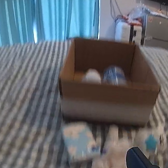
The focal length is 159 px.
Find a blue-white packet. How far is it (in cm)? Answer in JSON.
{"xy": [80, 141], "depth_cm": 25.6}
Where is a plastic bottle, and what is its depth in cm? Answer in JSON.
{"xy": [114, 74], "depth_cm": 35.1}
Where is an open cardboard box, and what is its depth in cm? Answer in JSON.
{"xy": [108, 96], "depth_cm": 26.7}
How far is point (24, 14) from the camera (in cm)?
166.1
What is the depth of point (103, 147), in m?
0.265
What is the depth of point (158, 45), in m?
1.627
